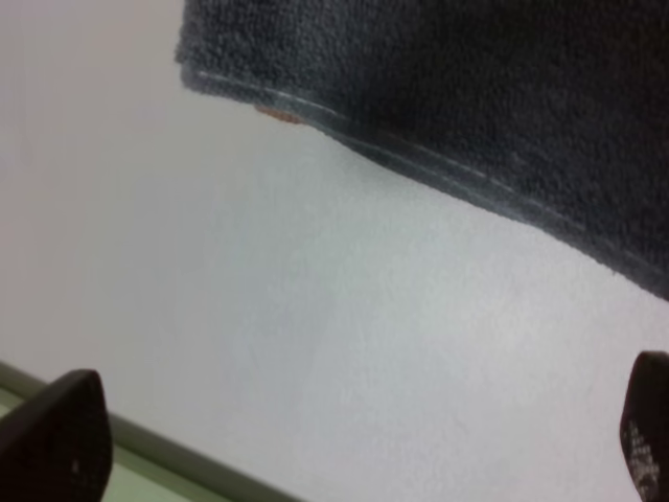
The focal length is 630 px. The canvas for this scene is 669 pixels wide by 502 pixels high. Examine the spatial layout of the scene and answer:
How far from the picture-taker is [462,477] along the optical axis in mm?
181

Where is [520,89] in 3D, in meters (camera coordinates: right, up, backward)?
(0.034, 0.031, -0.121)

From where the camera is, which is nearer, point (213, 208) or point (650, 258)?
point (650, 258)

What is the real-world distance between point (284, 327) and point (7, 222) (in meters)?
0.122

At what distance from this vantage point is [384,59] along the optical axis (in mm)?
132

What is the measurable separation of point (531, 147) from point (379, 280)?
6.7 centimetres

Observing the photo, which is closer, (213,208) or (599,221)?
(599,221)

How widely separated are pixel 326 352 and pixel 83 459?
90 millimetres

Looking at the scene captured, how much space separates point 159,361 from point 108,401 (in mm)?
34

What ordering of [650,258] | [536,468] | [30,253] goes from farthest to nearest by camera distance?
1. [30,253]
2. [536,468]
3. [650,258]

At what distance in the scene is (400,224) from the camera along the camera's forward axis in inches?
6.71

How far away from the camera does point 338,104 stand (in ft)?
0.451

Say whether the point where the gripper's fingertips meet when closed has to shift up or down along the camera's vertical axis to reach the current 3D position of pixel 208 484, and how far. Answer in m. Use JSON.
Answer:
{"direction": "down", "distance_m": 0.052}

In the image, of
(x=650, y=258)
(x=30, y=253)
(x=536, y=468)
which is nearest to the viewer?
(x=650, y=258)

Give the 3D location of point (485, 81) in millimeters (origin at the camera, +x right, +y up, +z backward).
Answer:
(28, 34, -124)

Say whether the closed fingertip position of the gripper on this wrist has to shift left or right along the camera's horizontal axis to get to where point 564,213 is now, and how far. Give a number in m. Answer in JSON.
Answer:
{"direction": "right", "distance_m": 0.039}

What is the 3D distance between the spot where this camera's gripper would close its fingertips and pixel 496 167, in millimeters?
55

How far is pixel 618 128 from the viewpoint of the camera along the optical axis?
0.376 ft

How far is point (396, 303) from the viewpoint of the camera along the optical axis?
0.177 meters

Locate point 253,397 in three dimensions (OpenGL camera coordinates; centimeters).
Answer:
(-2.8, -4.7, -20.8)

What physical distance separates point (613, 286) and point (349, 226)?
69 millimetres

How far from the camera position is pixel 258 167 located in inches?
7.33

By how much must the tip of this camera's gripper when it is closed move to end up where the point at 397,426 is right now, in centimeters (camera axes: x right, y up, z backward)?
(1.4, -2.0, -6.3)

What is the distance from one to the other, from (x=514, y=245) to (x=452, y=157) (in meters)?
0.039

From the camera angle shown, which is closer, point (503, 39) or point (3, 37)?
point (503, 39)

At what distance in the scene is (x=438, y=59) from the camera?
0.419 feet

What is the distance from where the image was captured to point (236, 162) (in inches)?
7.45
